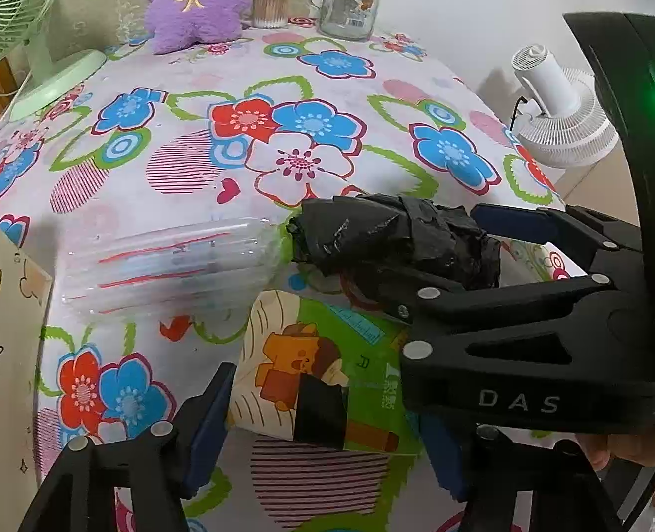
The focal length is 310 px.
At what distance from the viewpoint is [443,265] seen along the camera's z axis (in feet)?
0.40

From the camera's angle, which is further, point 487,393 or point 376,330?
point 376,330

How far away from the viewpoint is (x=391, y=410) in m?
0.10

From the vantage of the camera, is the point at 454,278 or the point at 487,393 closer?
the point at 487,393

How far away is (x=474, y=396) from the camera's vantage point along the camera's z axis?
6.1cm

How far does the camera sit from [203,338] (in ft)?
0.41

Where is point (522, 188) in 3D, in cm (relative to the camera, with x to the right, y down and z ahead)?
(17.1, -7.1, 22.3)

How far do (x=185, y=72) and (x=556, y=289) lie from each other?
0.35 meters

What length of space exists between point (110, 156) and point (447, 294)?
0.774 feet

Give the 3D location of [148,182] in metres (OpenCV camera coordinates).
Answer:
(-0.113, -0.055, 0.167)

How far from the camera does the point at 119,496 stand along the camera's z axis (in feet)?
0.27

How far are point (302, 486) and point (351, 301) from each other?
3.45 inches

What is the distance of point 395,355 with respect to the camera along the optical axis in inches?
4.15

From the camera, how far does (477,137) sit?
0.25 m

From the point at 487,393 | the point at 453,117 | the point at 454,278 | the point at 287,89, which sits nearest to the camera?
the point at 487,393

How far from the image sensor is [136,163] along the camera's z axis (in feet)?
0.57

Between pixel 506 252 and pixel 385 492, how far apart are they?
161mm

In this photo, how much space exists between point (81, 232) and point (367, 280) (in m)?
0.17

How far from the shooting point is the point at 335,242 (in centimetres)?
12.9

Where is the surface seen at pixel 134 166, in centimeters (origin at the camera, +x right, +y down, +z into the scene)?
(-13.2, -7.2, 17.3)

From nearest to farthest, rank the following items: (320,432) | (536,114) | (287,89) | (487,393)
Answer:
(487,393) → (320,432) → (287,89) → (536,114)

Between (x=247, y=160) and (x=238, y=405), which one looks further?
(x=247, y=160)

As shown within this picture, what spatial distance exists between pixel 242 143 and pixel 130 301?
131mm
